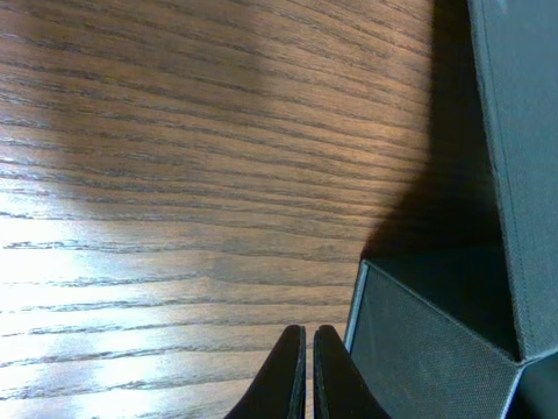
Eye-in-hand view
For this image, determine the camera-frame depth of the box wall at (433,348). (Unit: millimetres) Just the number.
143
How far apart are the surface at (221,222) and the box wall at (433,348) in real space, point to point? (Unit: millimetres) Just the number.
95
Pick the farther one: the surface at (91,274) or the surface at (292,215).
surface at (292,215)
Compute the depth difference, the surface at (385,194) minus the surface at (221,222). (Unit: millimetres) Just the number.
30
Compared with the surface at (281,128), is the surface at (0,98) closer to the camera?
Yep
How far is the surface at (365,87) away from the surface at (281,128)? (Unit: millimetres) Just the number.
40
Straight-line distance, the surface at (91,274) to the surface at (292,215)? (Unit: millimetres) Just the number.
75
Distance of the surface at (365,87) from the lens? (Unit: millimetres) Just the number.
150
